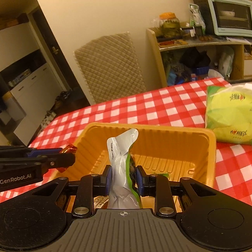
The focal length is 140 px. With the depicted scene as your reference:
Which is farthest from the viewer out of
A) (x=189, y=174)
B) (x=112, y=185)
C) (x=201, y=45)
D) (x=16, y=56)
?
(x=16, y=56)

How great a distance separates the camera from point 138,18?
88.7cm

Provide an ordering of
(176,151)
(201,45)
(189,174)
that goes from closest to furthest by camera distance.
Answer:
(189,174)
(176,151)
(201,45)

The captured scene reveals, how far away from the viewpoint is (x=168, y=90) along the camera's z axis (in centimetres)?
45.5

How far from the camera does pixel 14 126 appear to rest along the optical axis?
176.8 cm

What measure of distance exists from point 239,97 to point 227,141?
0.090m

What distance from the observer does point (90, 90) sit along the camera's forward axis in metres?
1.078

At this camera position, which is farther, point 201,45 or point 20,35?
point 20,35

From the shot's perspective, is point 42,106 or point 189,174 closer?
point 189,174

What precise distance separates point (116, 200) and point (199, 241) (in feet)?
0.292

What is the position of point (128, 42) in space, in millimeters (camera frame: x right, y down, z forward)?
(15, -573, 868)

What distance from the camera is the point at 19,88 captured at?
1.787m

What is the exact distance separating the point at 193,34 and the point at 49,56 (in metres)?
2.821

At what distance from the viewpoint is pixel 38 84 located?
2225mm

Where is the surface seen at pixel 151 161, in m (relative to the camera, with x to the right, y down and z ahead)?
(0.051, 0.070, 0.282)

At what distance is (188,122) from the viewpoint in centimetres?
32.4

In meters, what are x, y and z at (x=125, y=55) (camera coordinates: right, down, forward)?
(-0.001, -0.491, 0.927)

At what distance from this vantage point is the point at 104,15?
2.874ft

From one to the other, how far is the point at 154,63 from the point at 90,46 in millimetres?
547

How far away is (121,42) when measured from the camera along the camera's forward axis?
0.875 metres

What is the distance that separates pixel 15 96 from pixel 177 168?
234.8 cm

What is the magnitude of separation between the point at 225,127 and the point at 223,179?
92 millimetres

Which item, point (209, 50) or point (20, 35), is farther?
point (20, 35)
